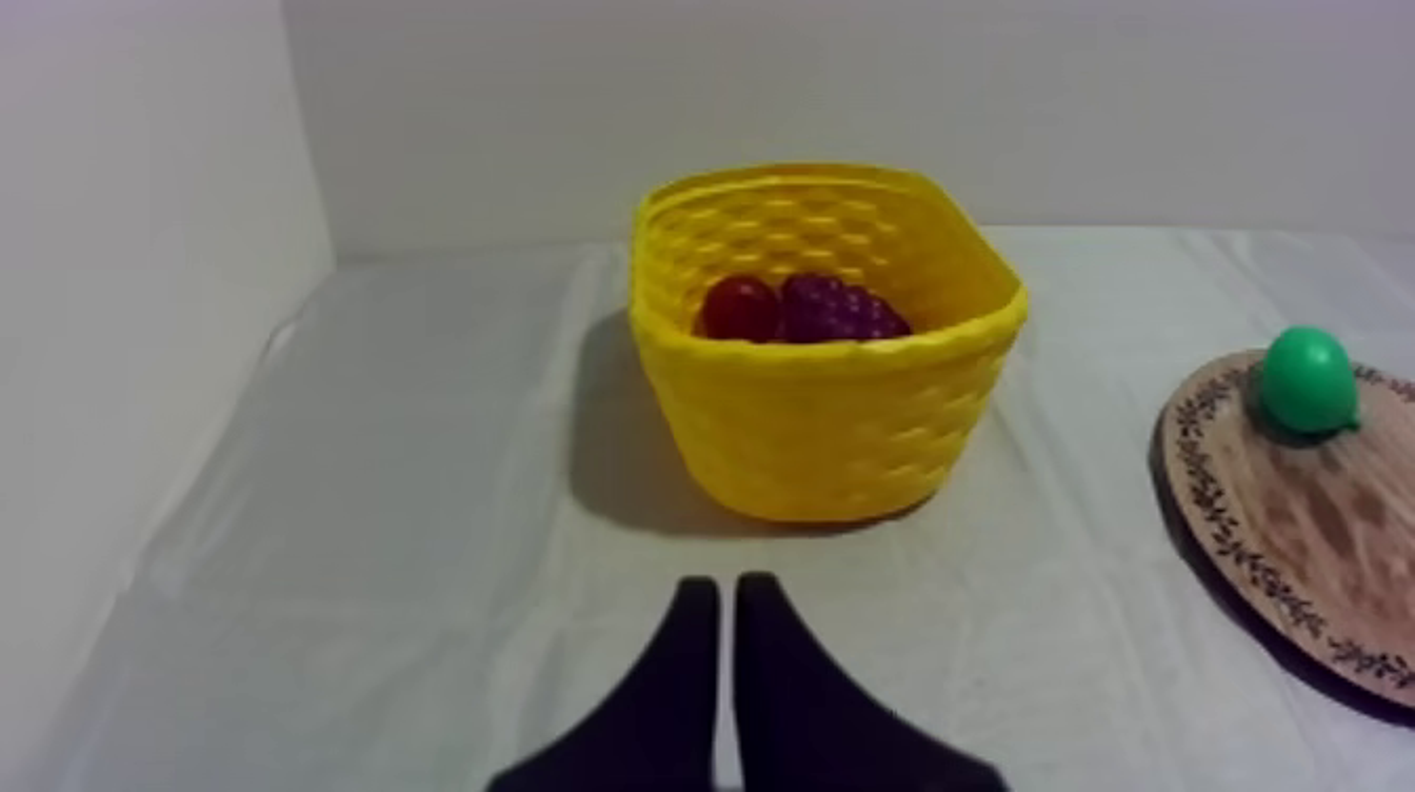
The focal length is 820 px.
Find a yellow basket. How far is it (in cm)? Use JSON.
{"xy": [822, 428], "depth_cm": 34.9}
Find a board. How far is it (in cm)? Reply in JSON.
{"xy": [1289, 506], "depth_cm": 35.6}
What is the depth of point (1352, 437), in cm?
39.3
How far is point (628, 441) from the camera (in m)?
0.462
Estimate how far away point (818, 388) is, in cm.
33.6
